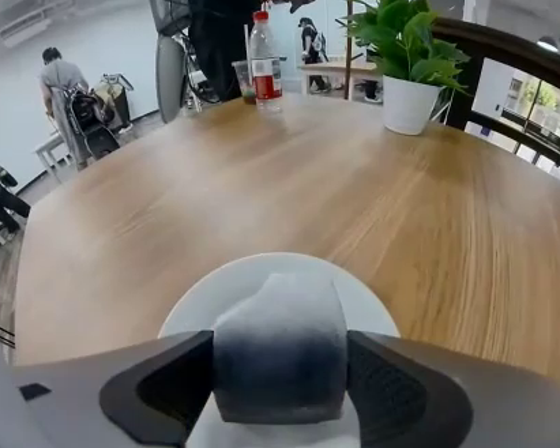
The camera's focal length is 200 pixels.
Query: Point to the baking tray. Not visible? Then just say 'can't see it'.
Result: can't see it
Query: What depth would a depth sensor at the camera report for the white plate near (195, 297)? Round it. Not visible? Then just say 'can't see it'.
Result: 6 inches or so.
